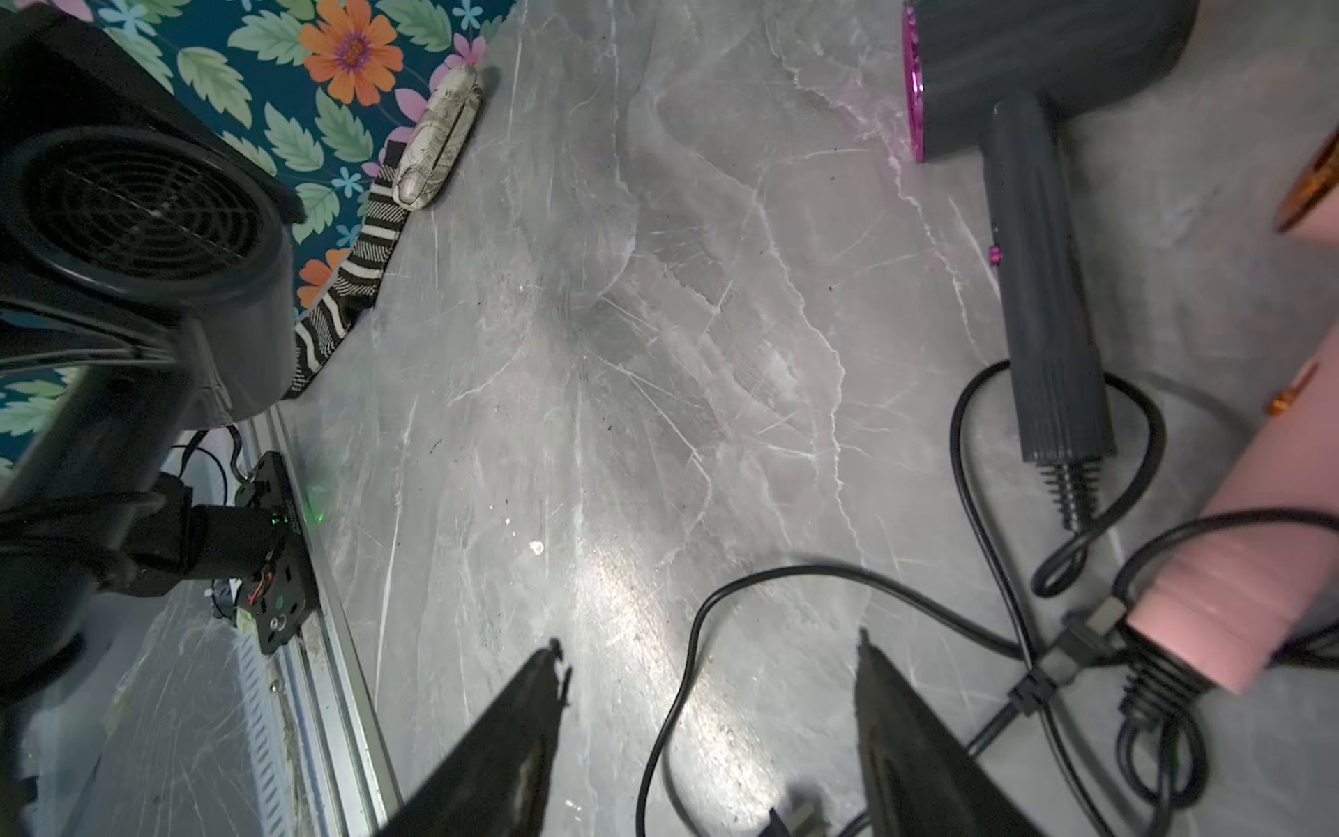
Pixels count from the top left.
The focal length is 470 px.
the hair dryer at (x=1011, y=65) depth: 21.1 centimeters.
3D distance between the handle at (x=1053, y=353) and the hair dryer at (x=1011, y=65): 12.3 centimeters.
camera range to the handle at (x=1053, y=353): 20.5 centimeters.
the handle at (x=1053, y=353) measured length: 15.9 centimeters.
